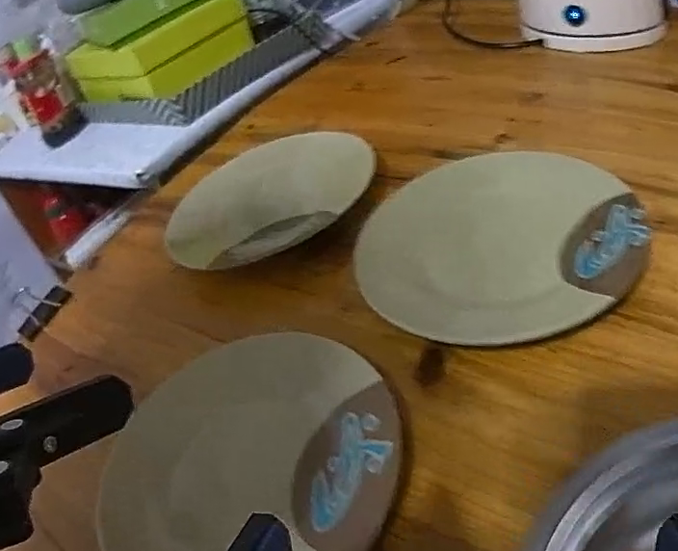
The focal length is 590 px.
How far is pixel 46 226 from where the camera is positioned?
1.13 m

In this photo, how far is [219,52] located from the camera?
0.65m

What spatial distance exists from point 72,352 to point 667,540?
0.38 m

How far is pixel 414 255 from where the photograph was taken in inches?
12.20

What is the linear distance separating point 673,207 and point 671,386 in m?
0.13

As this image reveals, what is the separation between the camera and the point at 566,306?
9.52 inches

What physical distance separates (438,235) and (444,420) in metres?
0.11

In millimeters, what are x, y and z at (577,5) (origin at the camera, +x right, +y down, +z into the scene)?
(194, -247, 455)

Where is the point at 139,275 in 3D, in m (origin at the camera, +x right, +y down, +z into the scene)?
(-0.146, -0.003, 0.414)

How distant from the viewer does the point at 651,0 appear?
1.459ft

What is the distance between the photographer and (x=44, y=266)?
1.20 metres

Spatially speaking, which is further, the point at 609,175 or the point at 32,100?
the point at 32,100

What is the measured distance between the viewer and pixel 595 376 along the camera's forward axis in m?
0.23

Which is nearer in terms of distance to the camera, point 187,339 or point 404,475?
point 404,475

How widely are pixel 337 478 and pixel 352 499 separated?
0.57 inches

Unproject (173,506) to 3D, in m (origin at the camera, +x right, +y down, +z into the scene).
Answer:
(-0.079, 0.101, 0.249)

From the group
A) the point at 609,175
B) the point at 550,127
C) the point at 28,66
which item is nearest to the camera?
the point at 609,175

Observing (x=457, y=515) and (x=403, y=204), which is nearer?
(x=457, y=515)

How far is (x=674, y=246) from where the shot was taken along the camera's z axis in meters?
0.27

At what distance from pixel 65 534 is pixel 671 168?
40.5cm

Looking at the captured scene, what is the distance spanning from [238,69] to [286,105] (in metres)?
0.12

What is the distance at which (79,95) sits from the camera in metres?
0.79

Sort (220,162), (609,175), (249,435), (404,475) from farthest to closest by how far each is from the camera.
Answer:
1. (220,162)
2. (609,175)
3. (249,435)
4. (404,475)
